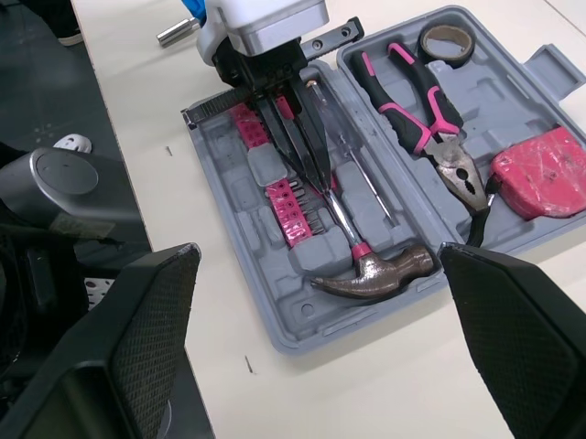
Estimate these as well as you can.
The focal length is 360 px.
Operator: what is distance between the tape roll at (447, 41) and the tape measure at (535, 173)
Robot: approx. 13.6 centimeters
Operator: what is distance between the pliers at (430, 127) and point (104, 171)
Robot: approx. 30.6 centimeters
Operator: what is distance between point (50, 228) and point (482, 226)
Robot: approx. 34.8 centimeters
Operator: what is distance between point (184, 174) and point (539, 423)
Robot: approx. 25.7 centimeters
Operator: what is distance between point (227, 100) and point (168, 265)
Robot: approx. 21.7 centimeters
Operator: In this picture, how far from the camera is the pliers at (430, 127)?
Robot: approx. 25.7 centimeters
